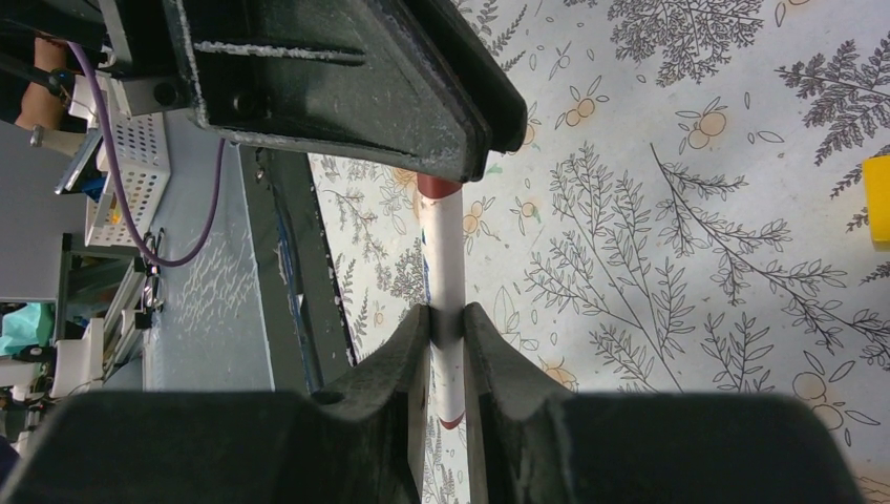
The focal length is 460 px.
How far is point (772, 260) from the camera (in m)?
0.167
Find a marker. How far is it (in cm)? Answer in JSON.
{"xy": [440, 191], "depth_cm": 13.1}
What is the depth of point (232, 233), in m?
0.531
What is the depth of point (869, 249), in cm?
14.8
